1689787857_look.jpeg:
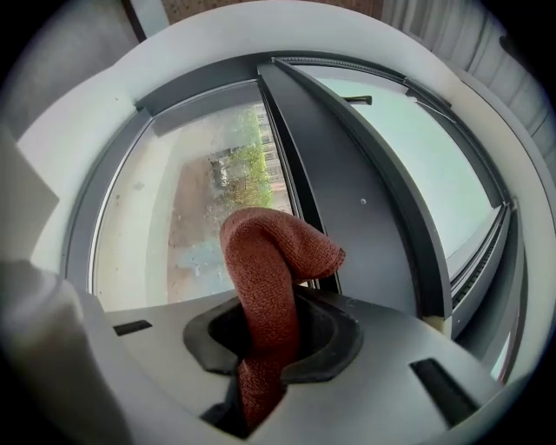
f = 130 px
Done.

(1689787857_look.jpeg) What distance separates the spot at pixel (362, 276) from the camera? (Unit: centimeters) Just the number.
8.0

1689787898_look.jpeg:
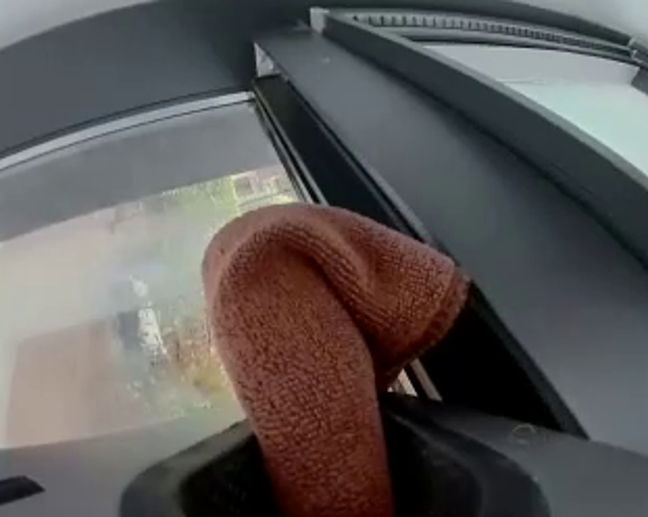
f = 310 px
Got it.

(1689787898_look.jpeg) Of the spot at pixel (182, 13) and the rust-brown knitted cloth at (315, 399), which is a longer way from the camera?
spot at pixel (182, 13)

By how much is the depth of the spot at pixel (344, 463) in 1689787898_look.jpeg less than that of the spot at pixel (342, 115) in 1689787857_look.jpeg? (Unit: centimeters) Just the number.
5.9

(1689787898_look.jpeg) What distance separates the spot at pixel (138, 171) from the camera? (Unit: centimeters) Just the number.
29.0

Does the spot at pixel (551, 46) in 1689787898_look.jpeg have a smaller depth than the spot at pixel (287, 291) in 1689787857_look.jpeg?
no

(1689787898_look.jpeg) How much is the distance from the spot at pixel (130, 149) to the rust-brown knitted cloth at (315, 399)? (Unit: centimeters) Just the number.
35.7

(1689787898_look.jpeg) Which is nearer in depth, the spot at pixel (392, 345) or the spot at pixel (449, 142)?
spot at pixel (392, 345)

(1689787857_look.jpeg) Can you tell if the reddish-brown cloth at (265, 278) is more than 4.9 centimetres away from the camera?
yes

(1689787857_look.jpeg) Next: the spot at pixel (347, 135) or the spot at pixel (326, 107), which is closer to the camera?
spot at pixel (347, 135)

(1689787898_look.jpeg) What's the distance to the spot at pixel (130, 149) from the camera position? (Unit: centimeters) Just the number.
31.3

